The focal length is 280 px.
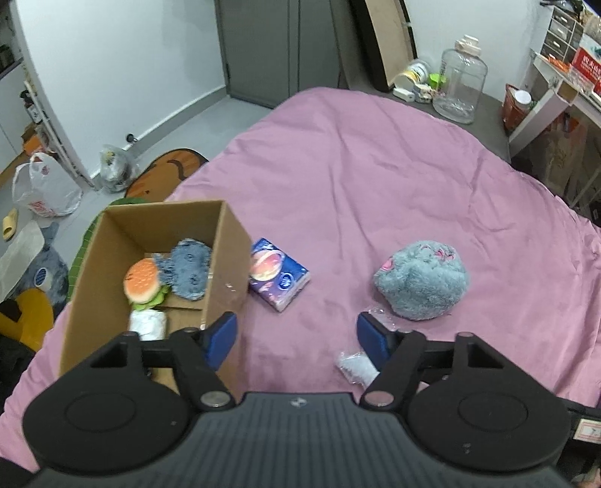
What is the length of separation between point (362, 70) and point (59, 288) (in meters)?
1.244

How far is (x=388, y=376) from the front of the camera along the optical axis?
0.069m

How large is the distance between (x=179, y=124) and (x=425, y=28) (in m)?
1.230

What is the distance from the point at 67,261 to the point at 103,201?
31.5 cm

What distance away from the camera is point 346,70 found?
1.878 ft

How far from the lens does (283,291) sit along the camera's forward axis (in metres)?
0.284

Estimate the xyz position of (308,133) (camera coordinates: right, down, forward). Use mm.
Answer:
(17, -195, 437)

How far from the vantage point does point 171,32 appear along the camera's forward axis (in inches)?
35.21

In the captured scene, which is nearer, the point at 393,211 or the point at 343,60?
the point at 393,211

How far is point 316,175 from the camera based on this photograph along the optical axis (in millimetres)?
391

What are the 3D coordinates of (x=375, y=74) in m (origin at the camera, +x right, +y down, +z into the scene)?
(0.200, -0.459, 0.603)

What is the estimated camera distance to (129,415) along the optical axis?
4.7 cm

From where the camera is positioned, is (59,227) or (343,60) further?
(59,227)

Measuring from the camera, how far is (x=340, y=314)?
28.6cm

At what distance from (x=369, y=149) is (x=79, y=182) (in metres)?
1.393

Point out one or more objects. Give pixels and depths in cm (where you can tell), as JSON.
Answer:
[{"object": "pink bed cover", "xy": [376, 168], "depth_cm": 39.7}, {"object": "burger plush", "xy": [142, 280], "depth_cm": 26.3}, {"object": "blue tissue pack", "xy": [278, 280], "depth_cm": 29.1}, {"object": "clear plastic jug", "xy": [461, 92]}, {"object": "cardboard box", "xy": [226, 258], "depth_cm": 22.7}, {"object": "blue plush", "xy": [190, 268], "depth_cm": 28.1}]

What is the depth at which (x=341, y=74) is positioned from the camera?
581 millimetres

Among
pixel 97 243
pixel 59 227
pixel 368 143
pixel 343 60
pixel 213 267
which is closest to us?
pixel 213 267
